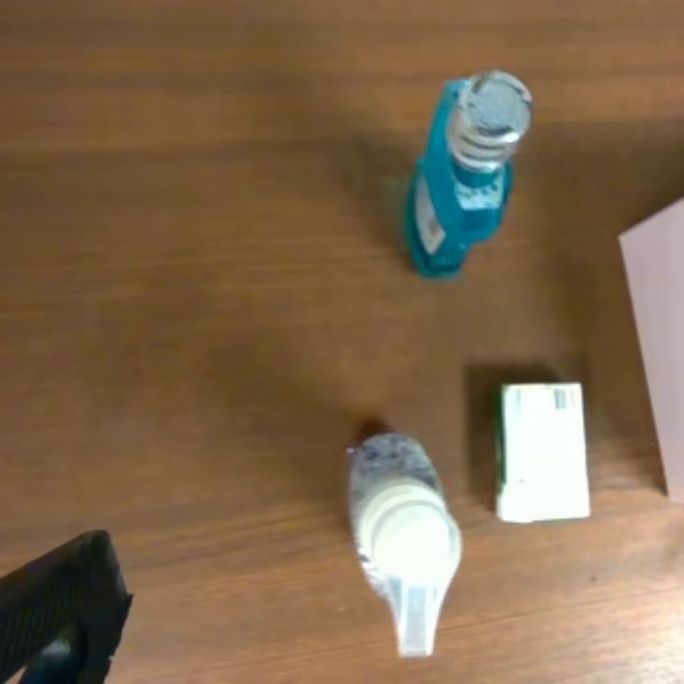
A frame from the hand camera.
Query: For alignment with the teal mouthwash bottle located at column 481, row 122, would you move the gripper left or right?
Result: right
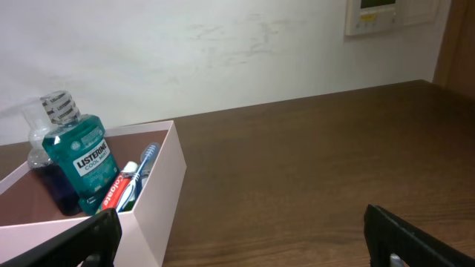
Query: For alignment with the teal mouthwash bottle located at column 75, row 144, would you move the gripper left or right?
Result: left
